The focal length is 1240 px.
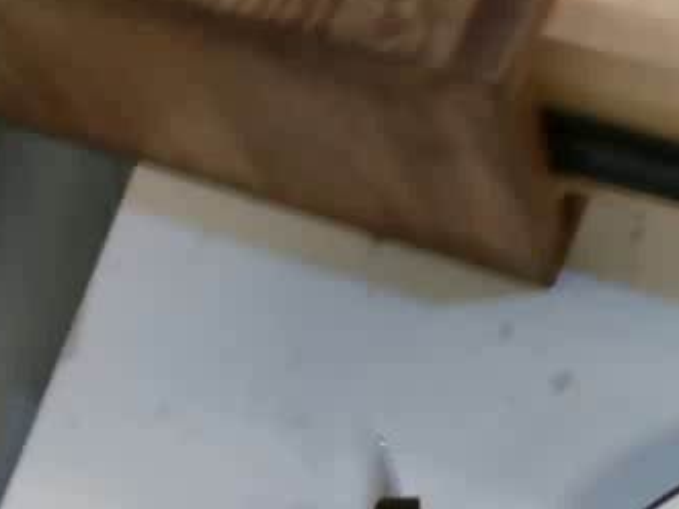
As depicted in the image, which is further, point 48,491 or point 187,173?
point 187,173

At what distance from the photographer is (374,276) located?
0.441 metres

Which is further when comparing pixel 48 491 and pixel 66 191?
pixel 66 191

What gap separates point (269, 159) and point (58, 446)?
126 millimetres

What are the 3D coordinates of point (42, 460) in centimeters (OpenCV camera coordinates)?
(-10.3, 7.2, 44.5)

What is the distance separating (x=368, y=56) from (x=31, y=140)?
346 mm

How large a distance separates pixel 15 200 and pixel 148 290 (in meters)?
0.218

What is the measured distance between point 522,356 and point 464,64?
13.4cm

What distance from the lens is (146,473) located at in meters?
0.433

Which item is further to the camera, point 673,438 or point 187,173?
point 187,173

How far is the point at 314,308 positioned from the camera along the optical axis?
1.451 ft

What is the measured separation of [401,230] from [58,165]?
30.0 cm

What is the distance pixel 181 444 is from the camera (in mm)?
434

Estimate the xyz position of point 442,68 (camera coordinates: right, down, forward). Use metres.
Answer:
(0.026, -0.047, 0.314)

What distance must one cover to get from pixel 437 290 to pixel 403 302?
13 mm

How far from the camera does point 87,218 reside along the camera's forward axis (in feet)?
2.376

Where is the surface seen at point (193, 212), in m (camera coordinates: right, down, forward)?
(-0.054, -0.016, 0.473)

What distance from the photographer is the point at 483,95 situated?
31.6cm

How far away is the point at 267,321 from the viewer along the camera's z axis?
44.5 centimetres

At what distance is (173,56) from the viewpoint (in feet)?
1.252

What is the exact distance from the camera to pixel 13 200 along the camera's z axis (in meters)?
0.652

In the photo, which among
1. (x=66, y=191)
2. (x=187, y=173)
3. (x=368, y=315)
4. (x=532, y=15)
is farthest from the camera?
(x=66, y=191)

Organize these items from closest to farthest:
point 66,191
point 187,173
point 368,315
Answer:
point 368,315
point 187,173
point 66,191
